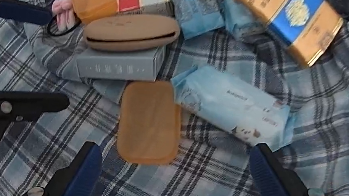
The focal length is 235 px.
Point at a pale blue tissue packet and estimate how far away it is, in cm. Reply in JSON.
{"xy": [232, 106], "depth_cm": 14.5}
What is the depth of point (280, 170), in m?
0.086
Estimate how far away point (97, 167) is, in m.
0.106
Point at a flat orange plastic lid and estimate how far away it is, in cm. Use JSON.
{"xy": [147, 124], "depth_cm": 15.6}
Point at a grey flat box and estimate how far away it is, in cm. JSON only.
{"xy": [119, 65], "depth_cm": 16.7}
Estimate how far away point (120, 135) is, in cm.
15.4
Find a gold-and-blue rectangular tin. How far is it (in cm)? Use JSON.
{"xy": [289, 11], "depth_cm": 16.1}
